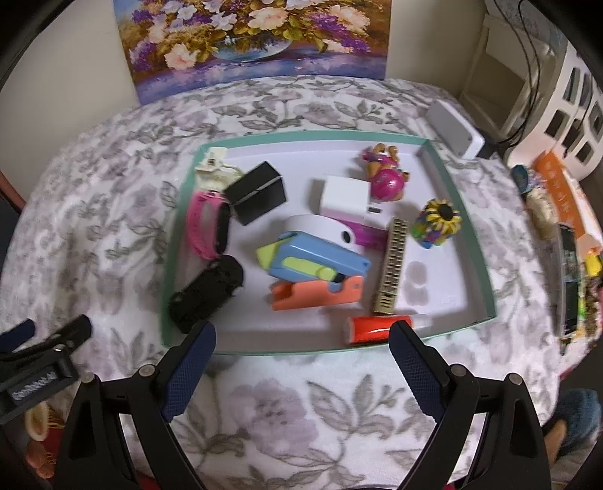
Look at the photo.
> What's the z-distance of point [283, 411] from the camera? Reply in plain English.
It's 15.7cm away.
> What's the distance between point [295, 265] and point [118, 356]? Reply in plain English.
It comes to 21.3cm.
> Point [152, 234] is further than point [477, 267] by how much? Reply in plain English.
4.9cm farther.
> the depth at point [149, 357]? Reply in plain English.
Depth: 17.4cm.
